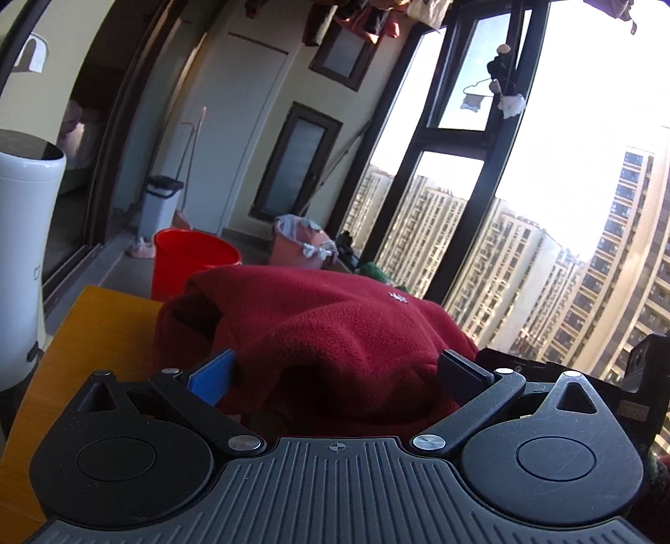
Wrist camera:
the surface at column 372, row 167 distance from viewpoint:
2.31 m
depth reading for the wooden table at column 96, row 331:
0.21 m
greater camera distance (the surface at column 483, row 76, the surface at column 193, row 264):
the surface at column 483, row 76
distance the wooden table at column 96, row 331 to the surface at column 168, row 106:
2.07 m
